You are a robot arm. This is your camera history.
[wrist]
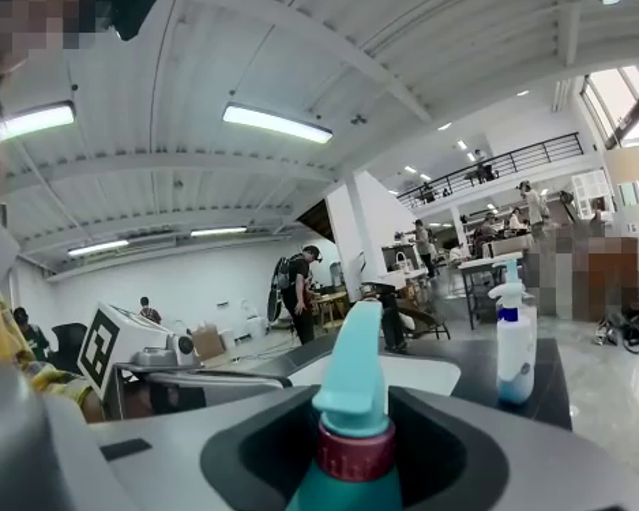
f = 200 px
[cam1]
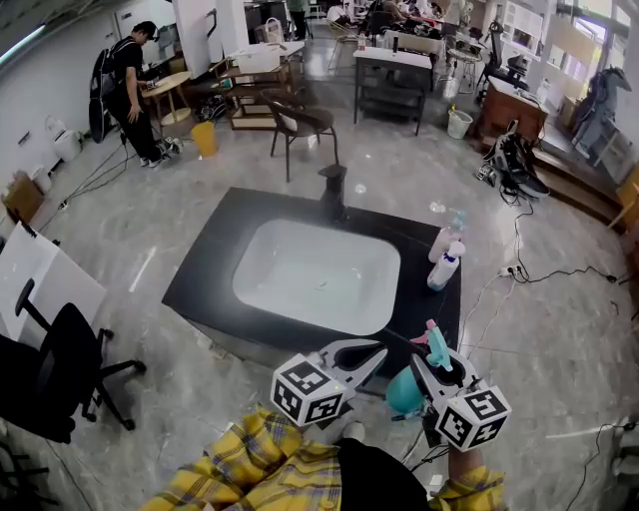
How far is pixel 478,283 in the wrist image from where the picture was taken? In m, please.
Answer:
2.30
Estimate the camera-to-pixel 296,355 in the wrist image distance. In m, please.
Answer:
0.69
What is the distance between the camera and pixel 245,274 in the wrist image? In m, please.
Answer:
5.22
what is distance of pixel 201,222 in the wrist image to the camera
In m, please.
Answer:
3.98
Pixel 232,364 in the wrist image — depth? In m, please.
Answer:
3.35
